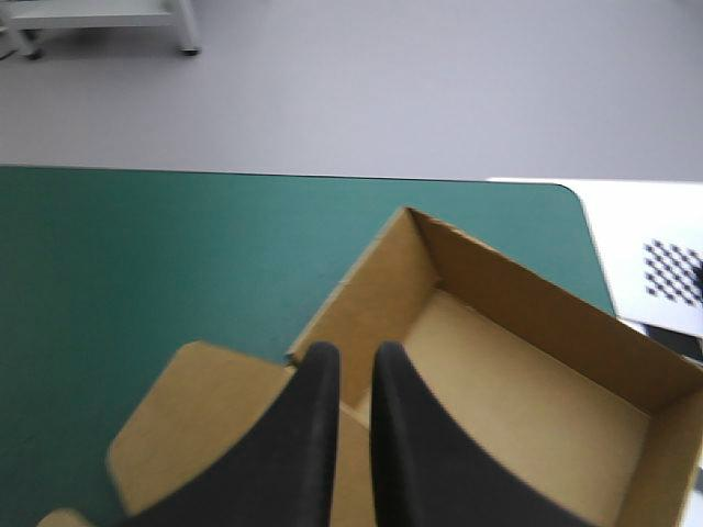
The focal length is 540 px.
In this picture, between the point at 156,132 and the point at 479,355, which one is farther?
the point at 156,132

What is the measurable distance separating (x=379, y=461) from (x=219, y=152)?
100.1 centimetres

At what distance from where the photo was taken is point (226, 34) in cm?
124.7

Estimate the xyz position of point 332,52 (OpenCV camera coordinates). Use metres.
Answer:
(-0.040, -0.411, 1.201)

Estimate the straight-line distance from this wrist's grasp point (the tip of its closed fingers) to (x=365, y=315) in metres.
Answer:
0.332

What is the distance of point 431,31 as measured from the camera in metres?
1.231

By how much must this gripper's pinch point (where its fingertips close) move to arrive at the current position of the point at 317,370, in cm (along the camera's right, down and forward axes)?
(-0.7, -0.7, -2.0)

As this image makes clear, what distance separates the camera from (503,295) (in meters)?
0.484

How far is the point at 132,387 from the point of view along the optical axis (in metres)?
0.506

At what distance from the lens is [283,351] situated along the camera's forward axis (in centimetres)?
52.8

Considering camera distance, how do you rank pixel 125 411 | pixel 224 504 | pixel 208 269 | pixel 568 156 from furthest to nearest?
1. pixel 568 156
2. pixel 208 269
3. pixel 125 411
4. pixel 224 504

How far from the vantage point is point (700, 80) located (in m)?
1.147

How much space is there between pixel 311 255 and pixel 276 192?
3.78 inches

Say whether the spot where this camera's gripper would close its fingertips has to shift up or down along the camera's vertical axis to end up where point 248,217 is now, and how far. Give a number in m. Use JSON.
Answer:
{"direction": "up", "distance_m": 0.055}

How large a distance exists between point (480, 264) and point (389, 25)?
3.065ft

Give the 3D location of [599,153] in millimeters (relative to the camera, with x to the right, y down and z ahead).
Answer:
(468, -160, 1028)

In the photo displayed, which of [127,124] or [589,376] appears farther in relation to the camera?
[127,124]

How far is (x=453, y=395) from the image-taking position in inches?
19.50

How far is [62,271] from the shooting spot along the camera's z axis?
56.9cm

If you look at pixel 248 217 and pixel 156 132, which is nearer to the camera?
pixel 248 217

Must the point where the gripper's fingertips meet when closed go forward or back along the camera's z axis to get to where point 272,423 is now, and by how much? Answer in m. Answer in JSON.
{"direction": "back", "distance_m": 0.038}

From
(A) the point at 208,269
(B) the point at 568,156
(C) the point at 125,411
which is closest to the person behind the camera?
(C) the point at 125,411

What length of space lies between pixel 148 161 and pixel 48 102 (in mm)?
290

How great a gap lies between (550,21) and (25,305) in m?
1.197

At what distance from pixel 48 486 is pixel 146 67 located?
0.954 metres

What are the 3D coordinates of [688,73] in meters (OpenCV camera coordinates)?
(0.716, -0.351, 1.161)

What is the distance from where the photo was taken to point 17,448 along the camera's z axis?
472 mm
